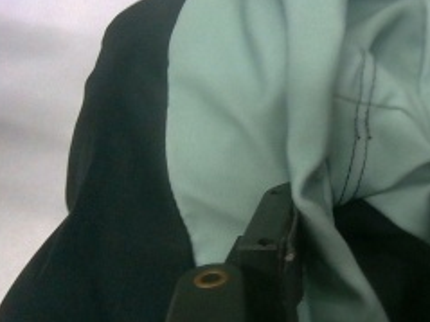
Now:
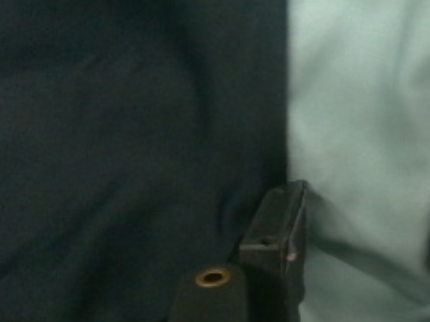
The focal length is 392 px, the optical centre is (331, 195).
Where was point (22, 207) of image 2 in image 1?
out of view
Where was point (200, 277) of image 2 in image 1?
on the gripper
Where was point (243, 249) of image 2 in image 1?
on the gripper
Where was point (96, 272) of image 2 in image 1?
out of view
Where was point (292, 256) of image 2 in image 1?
on the gripper
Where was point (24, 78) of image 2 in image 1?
out of view
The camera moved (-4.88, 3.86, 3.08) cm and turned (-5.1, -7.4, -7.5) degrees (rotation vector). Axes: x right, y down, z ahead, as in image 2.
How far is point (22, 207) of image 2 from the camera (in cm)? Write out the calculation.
In image 1: out of view, so can't triangulate
Estimated depth ≈ 14.2 cm
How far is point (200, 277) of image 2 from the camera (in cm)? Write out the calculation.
In image 1: it moves with the camera, so can't triangulate
Estimated depth ≈ 7.0 cm
